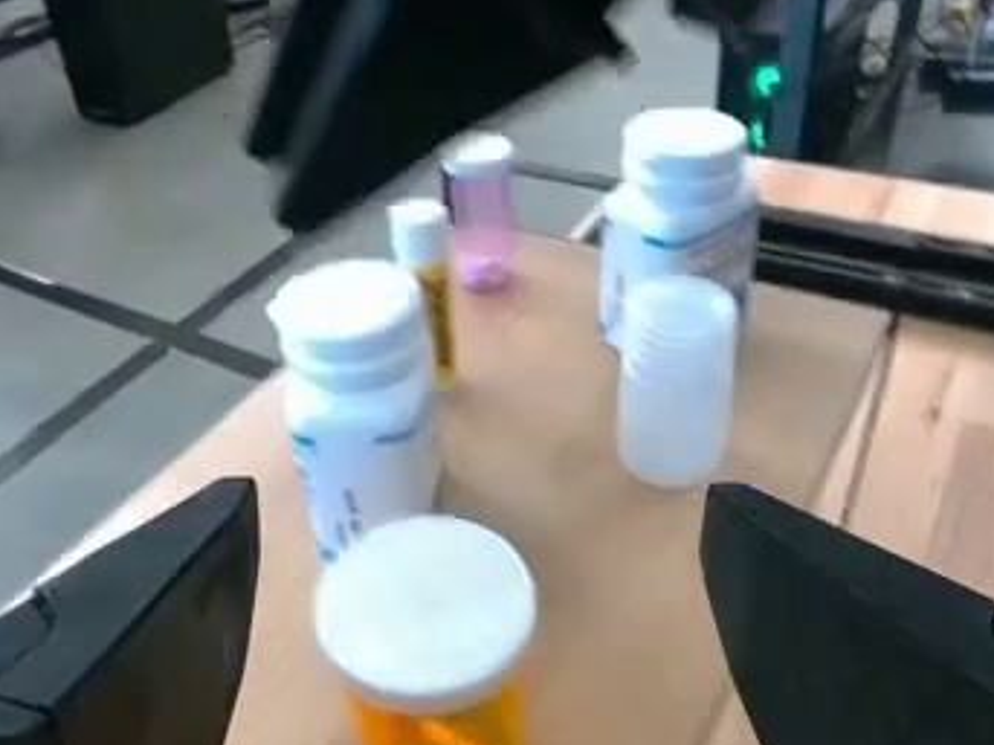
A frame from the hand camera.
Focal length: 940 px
If the cap at pixel (424, 604) were moved slightly leftward in the frame, would it get farther from the small white bottle at pixel (682, 308) in the image?
yes
From the camera's view, the space between the cap at pixel (424, 604) and the small white bottle at pixel (682, 308) lies on which side of the cap at pixel (424, 604), right or left?
right
If rows were numbered upward starting from the bottom edge, which of the small white bottle at pixel (682, 308) or the cap at pixel (424, 604) would be in a higher-numbered row?
the small white bottle
